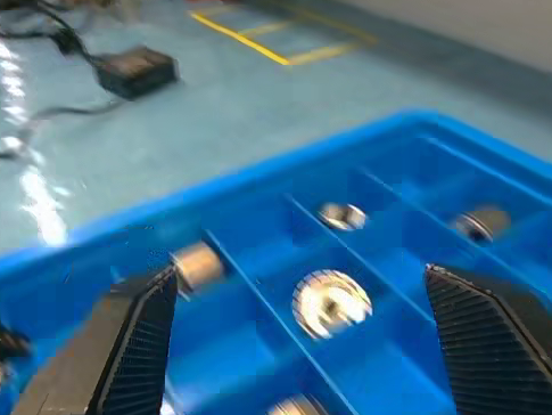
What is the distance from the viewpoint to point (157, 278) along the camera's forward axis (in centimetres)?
8.9

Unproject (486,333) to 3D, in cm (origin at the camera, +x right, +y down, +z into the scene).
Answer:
(3.7, 2.2, 8.0)

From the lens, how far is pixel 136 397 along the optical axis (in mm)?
70

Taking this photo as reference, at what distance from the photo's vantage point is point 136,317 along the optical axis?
0.074 metres

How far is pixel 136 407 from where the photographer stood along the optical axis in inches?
2.77

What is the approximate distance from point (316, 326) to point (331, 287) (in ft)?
0.076

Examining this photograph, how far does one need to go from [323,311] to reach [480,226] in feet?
0.321

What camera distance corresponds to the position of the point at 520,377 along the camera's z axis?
71mm

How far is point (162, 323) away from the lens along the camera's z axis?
0.087m

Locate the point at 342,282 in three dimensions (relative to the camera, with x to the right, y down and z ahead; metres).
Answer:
(0.034, 0.039, 0.236)

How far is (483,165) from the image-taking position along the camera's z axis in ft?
0.883

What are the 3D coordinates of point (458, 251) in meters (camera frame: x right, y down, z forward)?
(0.093, 0.023, 0.235)

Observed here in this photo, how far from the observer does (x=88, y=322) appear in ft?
0.238

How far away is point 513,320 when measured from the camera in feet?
0.245

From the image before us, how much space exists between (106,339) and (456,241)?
8.05 inches
